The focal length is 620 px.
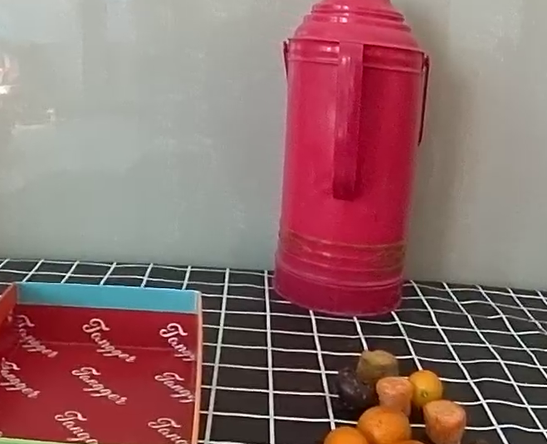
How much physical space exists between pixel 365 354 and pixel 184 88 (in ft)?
1.275

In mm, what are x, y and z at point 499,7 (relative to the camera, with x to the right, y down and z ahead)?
(289, -277, 714)

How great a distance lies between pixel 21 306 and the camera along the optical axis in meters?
0.497

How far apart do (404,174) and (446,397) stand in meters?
0.236

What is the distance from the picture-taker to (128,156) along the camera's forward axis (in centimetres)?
73.5

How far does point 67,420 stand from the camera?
1.301ft

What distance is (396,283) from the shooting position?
66.1cm

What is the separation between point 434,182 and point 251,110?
9.37 inches

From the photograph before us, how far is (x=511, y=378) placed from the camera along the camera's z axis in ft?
1.747

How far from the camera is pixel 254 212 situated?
2.481 ft

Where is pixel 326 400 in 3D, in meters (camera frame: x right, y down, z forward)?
(0.043, 0.136, 0.467)

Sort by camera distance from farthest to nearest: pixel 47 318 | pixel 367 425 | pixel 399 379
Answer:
pixel 47 318
pixel 399 379
pixel 367 425

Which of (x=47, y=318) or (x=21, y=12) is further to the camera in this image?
(x=21, y=12)

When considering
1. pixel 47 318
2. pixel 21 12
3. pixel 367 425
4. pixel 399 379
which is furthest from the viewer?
pixel 21 12

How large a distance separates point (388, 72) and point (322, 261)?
0.201 metres

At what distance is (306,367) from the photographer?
0.518 meters

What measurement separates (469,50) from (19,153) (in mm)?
569

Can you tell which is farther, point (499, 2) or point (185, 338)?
point (499, 2)

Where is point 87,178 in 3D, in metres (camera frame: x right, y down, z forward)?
(-0.224, -0.058, 0.738)

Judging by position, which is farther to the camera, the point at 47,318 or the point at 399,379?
the point at 47,318

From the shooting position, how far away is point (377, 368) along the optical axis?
489mm

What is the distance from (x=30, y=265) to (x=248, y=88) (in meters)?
0.337

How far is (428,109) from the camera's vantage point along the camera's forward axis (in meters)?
0.738
